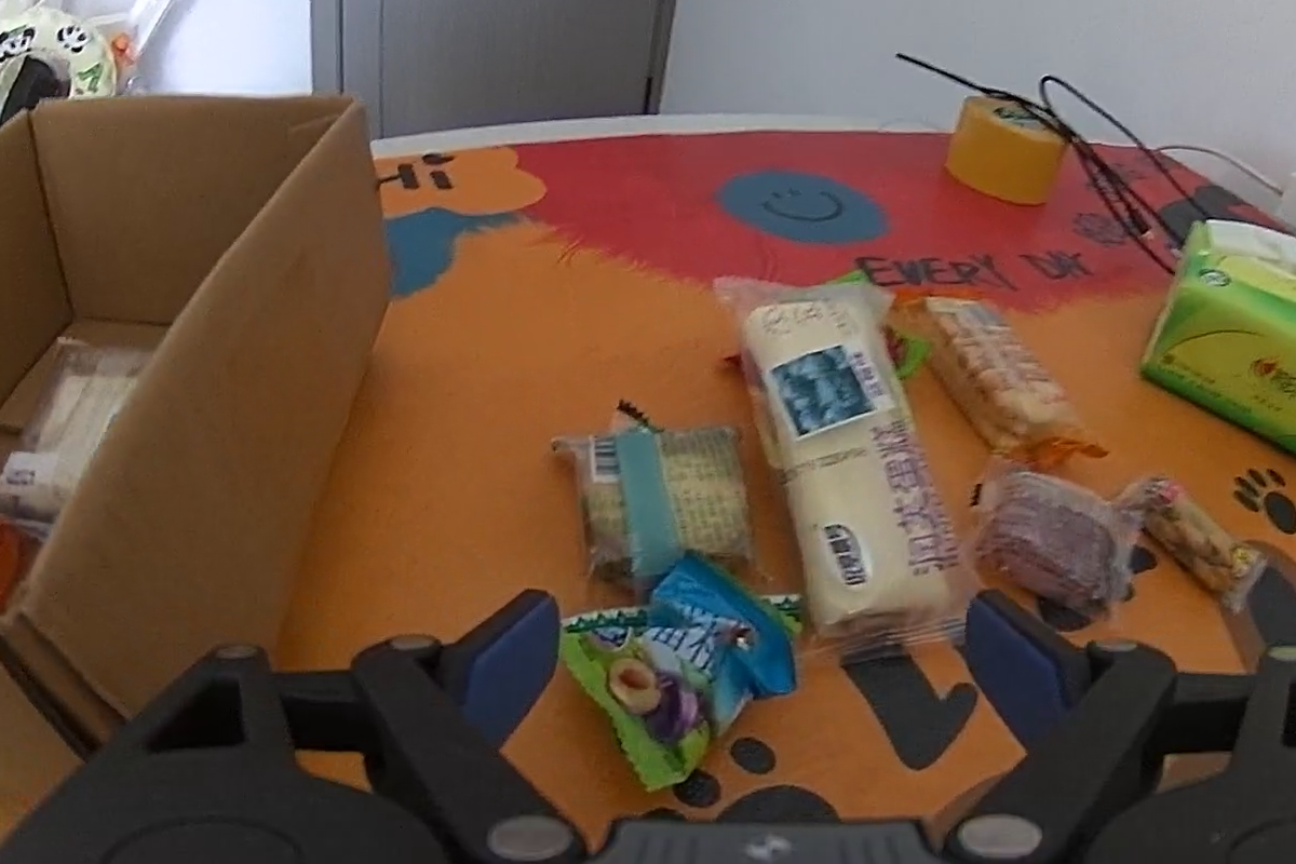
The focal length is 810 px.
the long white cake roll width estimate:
43mm
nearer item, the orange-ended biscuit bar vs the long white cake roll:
the long white cake roll
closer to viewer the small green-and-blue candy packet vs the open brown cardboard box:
the open brown cardboard box
